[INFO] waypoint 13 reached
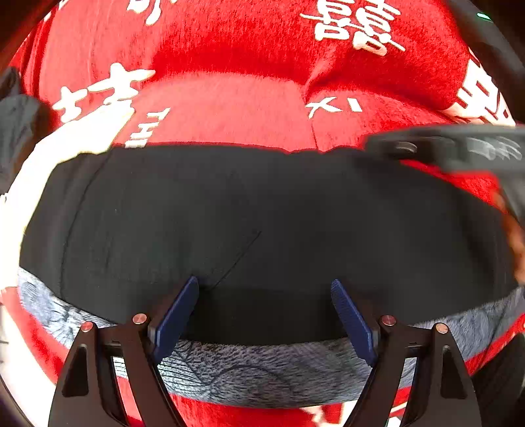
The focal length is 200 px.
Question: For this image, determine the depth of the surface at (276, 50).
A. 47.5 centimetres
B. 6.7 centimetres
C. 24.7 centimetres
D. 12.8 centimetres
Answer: C

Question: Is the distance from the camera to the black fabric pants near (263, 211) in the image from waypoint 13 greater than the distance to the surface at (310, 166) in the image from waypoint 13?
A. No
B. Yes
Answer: A

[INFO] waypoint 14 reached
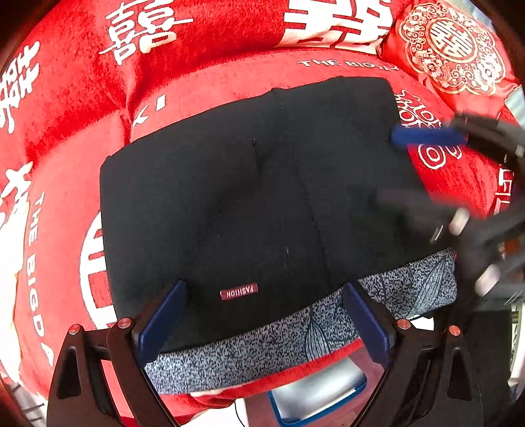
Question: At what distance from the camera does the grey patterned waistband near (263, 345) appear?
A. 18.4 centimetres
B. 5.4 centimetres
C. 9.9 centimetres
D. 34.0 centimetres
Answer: C

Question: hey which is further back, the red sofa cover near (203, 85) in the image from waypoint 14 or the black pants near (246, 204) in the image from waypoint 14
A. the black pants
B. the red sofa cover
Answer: B

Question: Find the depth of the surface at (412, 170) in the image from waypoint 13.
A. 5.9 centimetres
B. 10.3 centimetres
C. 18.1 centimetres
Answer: C

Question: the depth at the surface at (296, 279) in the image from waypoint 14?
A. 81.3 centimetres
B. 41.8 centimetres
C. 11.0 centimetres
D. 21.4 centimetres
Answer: C

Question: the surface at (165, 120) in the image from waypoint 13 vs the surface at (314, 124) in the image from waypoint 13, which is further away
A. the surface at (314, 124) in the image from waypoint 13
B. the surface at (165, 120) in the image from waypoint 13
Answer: A

